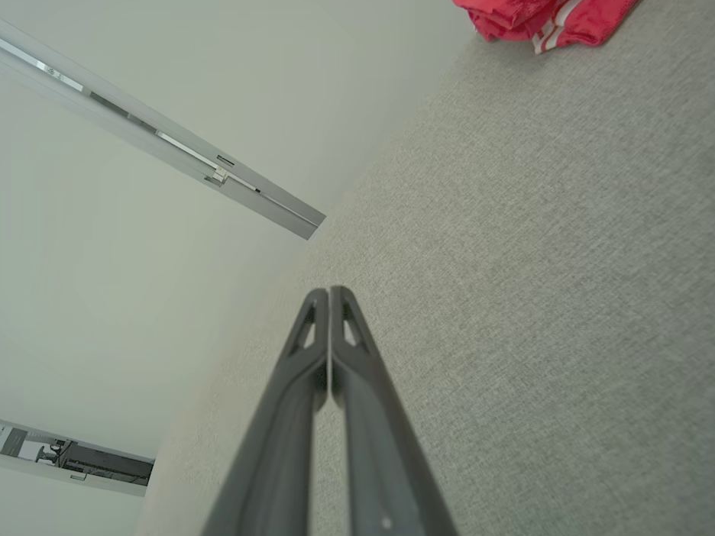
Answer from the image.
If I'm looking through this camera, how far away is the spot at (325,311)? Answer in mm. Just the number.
94
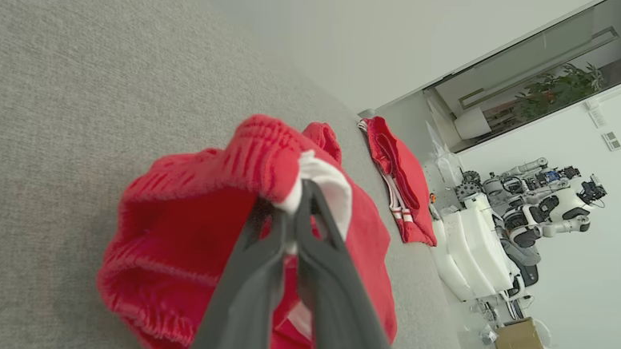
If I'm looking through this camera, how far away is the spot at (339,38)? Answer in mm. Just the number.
908
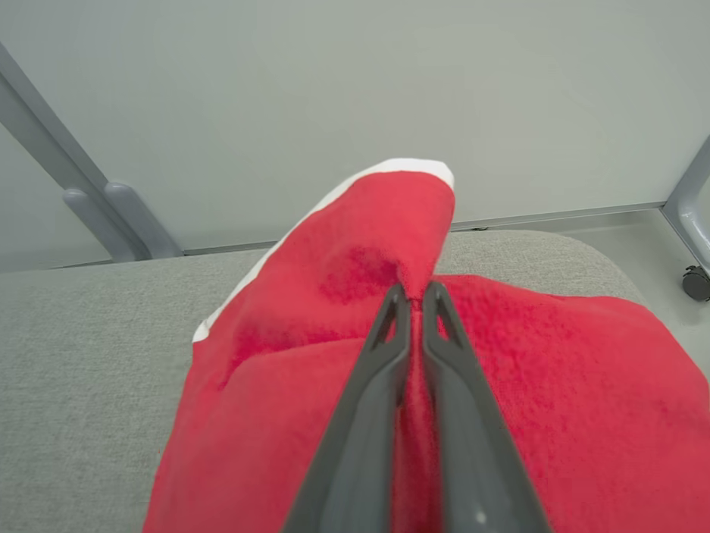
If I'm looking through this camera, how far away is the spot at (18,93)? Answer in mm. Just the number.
477
